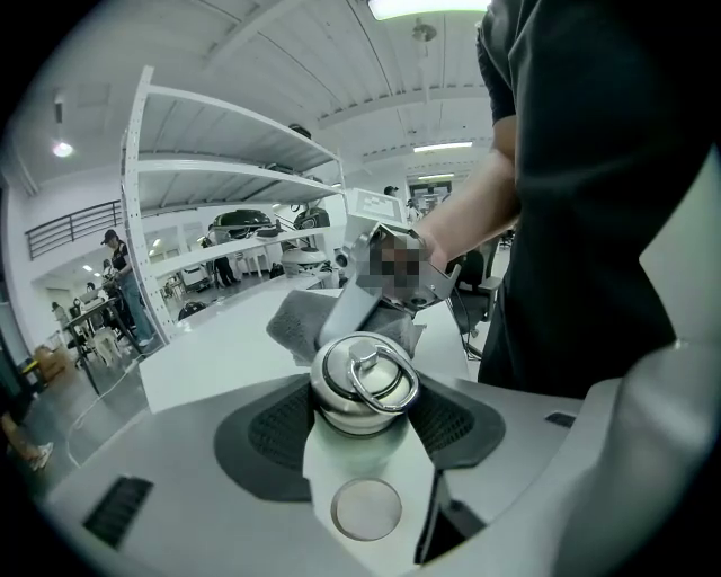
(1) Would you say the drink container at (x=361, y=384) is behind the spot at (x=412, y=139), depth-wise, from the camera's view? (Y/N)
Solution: N
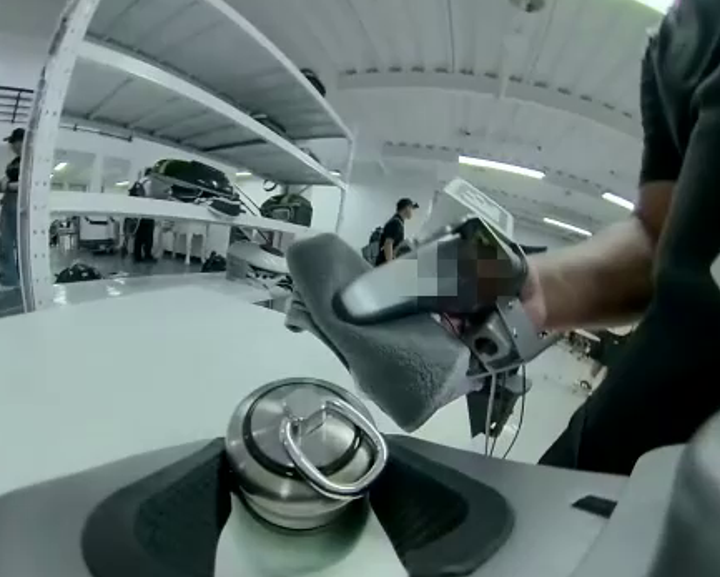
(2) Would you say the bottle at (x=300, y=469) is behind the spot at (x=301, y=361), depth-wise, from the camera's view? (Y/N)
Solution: N
